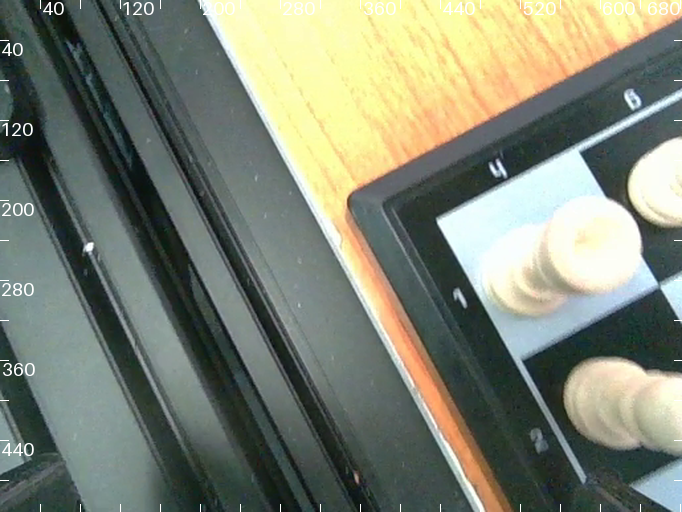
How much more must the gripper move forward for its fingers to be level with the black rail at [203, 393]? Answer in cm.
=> 3.3 centimetres
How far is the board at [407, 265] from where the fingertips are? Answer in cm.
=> 4.7 centimetres
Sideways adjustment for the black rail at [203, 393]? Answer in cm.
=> 3.0 centimetres left
